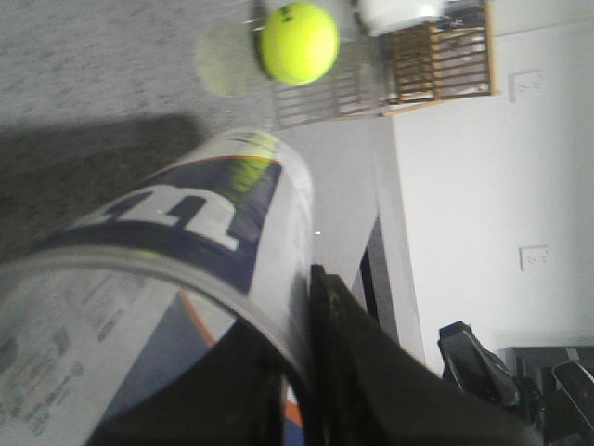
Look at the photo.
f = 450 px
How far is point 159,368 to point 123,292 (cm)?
That's roughly 2.8 cm.

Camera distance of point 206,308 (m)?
That's 0.176 m.

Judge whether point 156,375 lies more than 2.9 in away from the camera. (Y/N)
Y

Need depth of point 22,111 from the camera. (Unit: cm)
Somewhere near 16.4 cm.

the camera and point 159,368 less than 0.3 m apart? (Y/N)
Y

